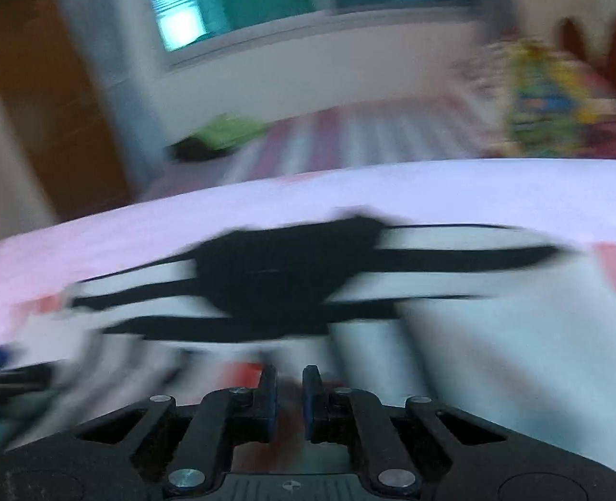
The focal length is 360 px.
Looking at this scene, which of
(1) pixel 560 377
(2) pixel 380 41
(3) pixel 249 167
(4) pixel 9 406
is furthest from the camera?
(2) pixel 380 41

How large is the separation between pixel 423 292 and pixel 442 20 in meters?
1.73

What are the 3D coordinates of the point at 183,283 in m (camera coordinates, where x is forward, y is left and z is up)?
(0.248, 0.091, -0.023)

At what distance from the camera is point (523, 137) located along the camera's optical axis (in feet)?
3.10

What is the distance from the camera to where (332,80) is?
1566 mm

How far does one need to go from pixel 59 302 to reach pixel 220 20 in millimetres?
1713

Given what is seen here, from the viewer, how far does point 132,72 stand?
1492 mm

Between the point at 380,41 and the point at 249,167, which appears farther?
the point at 380,41

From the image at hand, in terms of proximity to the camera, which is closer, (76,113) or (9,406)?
(9,406)

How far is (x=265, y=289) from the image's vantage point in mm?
225

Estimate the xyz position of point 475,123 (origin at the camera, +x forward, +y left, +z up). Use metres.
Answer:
(1.152, -0.613, 0.478)

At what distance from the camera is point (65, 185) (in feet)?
5.99

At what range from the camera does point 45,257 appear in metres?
0.37

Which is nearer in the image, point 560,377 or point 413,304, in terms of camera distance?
point 560,377

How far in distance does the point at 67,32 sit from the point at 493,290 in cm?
216.9

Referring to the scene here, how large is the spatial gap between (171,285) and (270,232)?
8.5 cm

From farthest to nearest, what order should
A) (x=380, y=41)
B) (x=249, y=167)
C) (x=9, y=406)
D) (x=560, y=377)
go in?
1. (x=380, y=41)
2. (x=249, y=167)
3. (x=9, y=406)
4. (x=560, y=377)

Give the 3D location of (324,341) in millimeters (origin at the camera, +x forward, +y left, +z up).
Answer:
(178, -9, -46)

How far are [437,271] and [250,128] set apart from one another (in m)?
1.41

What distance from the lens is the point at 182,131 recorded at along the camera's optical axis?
171.7 cm

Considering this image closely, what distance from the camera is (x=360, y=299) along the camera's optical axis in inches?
7.92

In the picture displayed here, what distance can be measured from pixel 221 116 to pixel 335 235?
140.5cm

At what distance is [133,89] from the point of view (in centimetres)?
152.1
